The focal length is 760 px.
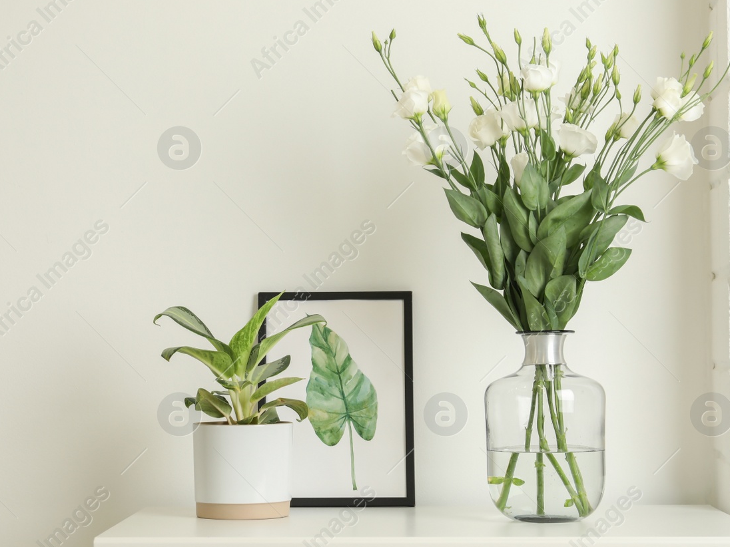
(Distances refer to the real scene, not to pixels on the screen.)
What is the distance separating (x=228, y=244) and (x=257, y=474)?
18.6 inches

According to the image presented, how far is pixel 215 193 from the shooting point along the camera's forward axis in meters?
1.49

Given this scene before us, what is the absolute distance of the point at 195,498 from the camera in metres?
1.32

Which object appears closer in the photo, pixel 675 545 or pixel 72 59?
pixel 675 545

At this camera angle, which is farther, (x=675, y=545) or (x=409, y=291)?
(x=409, y=291)

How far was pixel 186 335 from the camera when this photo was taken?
1.47 m

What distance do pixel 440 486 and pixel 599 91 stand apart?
0.76 metres

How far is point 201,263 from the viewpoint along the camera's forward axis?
4.85 feet

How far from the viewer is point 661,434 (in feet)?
4.82

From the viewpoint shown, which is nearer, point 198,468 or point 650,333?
point 198,468

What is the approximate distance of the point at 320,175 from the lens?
1.50m

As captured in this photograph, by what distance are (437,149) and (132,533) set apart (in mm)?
775

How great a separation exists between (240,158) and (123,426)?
58 centimetres

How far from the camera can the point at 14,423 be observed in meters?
1.45

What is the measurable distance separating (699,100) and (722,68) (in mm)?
283

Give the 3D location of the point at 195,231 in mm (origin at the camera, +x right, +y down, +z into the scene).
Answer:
(-337, -83, 1484)

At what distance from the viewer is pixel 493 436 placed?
1.25 m

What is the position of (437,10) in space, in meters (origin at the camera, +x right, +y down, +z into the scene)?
(0.14, -0.52, 1.53)

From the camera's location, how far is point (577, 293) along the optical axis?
1.23 meters

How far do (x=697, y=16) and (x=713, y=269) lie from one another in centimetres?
50

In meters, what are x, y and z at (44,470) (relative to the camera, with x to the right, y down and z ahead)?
(-0.63, 0.39, 1.44)
